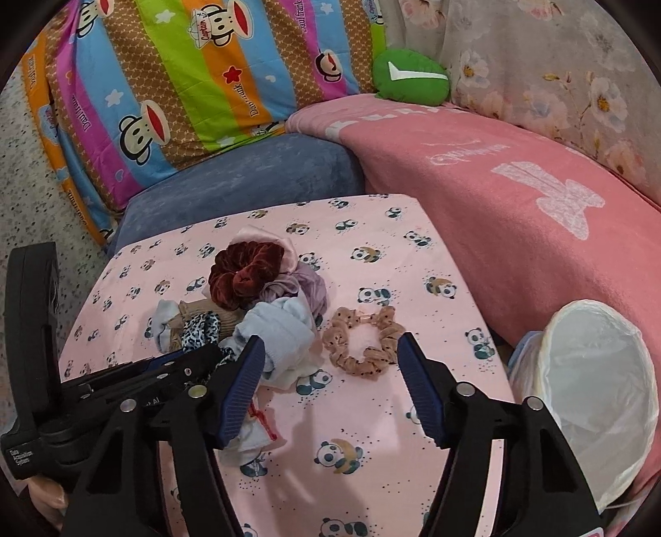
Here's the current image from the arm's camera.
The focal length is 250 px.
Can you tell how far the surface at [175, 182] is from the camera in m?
0.69 meters or so.
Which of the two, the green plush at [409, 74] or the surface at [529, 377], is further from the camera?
My answer is the green plush at [409, 74].
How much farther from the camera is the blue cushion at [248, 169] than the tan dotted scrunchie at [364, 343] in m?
Estimated 0.41 meters.
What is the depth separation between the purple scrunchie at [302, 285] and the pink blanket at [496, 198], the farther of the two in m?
Approximately 0.07 meters.
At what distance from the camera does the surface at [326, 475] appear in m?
Maybe 0.15 meters.
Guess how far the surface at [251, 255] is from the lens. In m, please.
I'd say 0.23 meters.
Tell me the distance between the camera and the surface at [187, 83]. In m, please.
Somewhere near 0.54 meters.
